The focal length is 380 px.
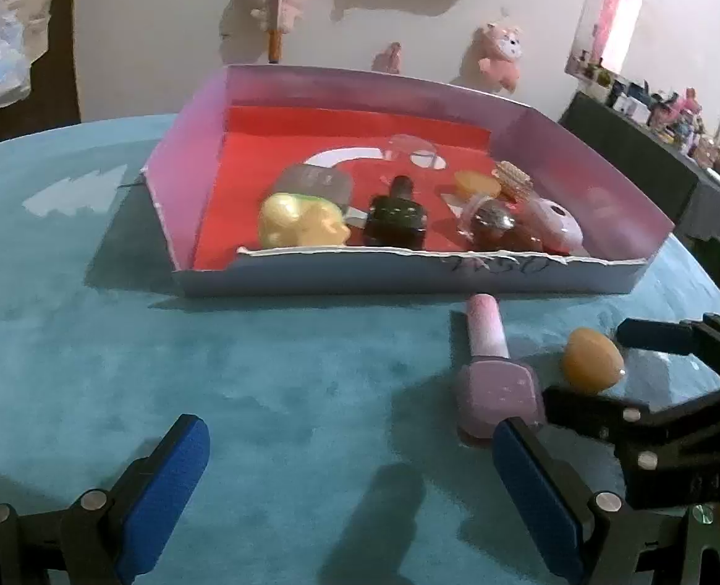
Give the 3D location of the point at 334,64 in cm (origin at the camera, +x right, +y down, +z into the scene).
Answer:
(-7.6, -74.2, 107.7)

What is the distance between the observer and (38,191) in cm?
22.3

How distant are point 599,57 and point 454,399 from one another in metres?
1.659

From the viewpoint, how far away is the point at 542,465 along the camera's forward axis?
80mm

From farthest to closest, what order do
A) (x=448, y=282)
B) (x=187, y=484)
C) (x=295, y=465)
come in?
(x=448, y=282) → (x=295, y=465) → (x=187, y=484)

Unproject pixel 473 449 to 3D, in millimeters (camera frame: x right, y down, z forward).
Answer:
(46, 62, 140)

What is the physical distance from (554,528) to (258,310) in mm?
149

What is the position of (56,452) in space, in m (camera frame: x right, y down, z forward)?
(-0.117, 0.060, 0.103)

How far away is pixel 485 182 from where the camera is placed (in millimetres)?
282

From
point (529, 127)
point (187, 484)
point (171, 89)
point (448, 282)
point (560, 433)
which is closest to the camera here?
point (187, 484)

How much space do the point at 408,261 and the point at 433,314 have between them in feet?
0.132

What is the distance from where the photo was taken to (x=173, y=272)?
0.496 feet

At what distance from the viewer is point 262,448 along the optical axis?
127 millimetres

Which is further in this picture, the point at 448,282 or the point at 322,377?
the point at 448,282

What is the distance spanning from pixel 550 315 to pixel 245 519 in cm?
19.4

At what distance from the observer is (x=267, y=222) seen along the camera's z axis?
155 mm

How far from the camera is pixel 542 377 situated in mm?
173

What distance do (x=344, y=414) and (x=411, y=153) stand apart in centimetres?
26.3

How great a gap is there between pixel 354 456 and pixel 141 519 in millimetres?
84

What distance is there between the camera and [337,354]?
164 millimetres

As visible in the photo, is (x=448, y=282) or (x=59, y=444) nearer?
(x=59, y=444)

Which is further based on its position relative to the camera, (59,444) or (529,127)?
(529,127)

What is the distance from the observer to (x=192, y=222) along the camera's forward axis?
0.191m
